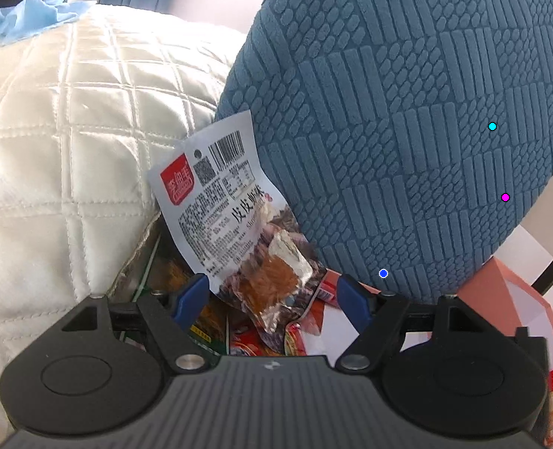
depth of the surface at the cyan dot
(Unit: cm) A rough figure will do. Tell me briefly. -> Roughly 19 cm.
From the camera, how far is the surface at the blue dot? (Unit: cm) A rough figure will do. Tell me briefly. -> The depth is 31 cm.
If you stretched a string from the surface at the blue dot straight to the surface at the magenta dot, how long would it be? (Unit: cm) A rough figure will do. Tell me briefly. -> Close to 17 cm.
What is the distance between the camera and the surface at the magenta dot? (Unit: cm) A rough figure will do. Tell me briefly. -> Maybe 23 cm.
